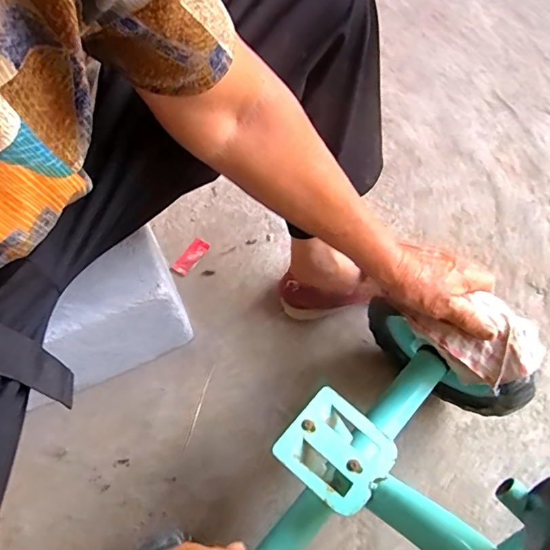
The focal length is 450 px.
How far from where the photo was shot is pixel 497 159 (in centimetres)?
79.1

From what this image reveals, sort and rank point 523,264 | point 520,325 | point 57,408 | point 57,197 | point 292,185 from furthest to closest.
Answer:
point 523,264
point 57,408
point 520,325
point 292,185
point 57,197

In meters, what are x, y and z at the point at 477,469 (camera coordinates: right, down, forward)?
(0.257, 0.247, 0.574)

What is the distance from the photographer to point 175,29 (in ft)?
0.78

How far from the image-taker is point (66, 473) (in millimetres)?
571

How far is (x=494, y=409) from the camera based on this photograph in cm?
49.9

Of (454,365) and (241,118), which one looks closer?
(241,118)

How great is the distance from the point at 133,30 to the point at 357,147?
0.36 meters

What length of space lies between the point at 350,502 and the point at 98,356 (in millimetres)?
332

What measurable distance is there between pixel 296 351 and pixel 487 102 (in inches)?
23.39

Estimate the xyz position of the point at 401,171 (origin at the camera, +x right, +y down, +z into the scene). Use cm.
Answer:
(21.4, -17.4, 77.9)

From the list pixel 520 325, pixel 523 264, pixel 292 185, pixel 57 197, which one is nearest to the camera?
pixel 57 197

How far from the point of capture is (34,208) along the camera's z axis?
246mm

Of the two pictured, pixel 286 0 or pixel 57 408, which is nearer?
pixel 286 0

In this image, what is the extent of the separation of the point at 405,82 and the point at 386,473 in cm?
72.8

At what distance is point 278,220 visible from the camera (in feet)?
2.40

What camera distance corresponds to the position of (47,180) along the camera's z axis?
0.792 ft

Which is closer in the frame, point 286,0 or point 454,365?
point 286,0

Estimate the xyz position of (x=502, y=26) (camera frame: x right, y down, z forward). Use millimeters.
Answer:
(457, -499, 945)

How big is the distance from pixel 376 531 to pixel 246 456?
0.18m

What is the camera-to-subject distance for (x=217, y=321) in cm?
66.3

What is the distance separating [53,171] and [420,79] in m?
0.81

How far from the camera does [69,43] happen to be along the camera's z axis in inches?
8.35
